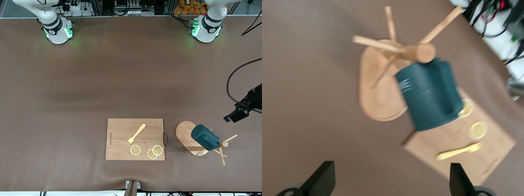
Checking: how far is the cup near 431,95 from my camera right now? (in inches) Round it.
11 inches
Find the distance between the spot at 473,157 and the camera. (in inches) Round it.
25 inches
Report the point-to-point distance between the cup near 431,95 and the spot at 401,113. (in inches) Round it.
11 inches
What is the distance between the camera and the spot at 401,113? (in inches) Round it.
22 inches
